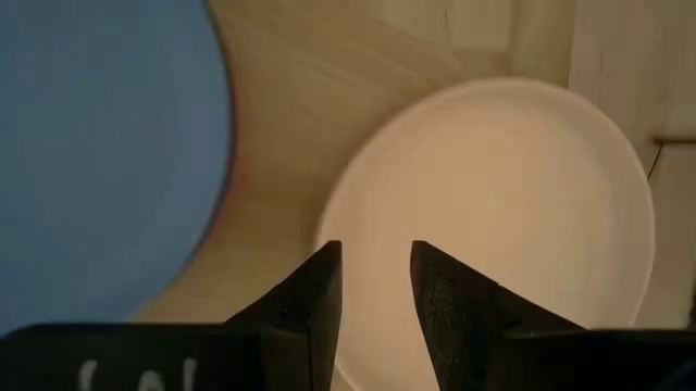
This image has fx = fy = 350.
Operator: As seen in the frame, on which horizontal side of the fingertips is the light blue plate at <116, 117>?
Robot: left
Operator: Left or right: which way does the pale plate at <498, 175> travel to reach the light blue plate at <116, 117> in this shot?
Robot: left
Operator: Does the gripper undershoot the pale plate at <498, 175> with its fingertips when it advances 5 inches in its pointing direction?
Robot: no
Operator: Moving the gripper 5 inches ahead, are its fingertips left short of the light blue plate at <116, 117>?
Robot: no
